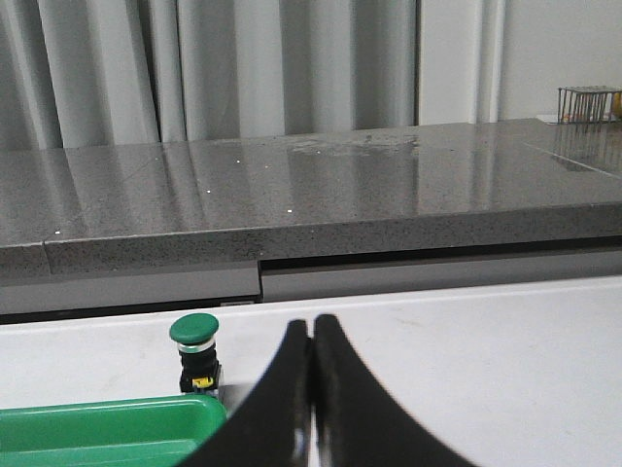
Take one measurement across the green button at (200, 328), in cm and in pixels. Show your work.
True size ~ 3.7 cm
Edges: (170, 328), (217, 328)
Apparent size = 217 - 170 = 47 px
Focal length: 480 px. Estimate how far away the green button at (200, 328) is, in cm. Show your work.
Depth = focal length * true size / apparent size = 480 * 3.7 / 47 = 37.8 cm
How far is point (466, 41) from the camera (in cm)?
107.0
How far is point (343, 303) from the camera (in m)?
0.555
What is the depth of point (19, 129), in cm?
110.4
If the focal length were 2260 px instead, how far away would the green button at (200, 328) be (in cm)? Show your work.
Depth = focal length * true size / apparent size = 2260 * 3.7 / 47 = 177.9 cm
